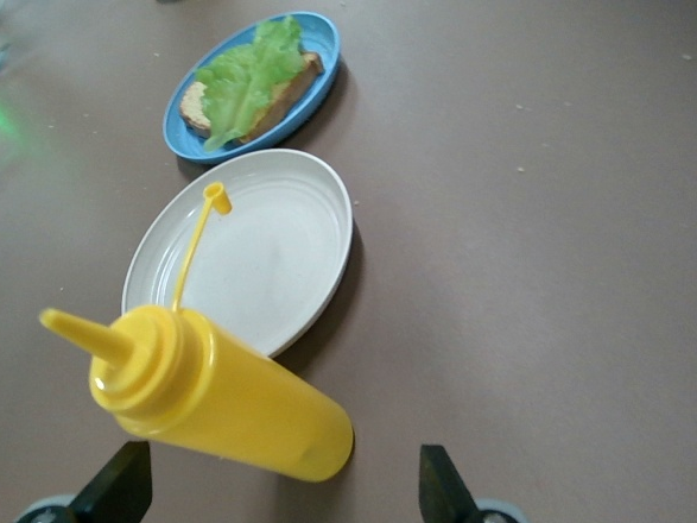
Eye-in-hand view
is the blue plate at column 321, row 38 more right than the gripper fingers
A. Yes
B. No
A
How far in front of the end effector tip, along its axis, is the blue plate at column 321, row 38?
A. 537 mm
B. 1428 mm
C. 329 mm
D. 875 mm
C
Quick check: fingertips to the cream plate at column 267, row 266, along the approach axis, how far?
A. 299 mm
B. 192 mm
B
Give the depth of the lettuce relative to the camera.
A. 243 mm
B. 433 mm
B
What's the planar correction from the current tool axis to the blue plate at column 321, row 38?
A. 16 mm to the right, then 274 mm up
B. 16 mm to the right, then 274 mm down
A
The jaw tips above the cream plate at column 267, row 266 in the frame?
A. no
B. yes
A
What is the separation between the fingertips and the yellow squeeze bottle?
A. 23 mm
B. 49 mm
B
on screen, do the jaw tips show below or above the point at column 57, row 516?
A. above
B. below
A
